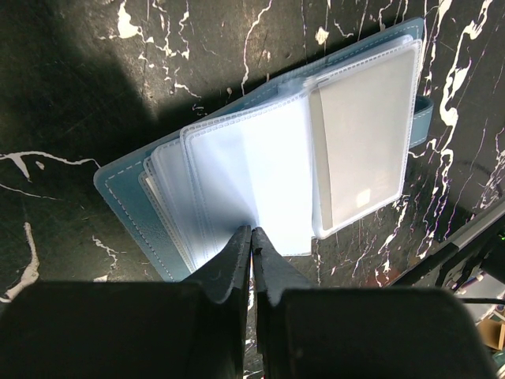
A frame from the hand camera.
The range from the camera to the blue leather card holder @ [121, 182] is 0.10m.
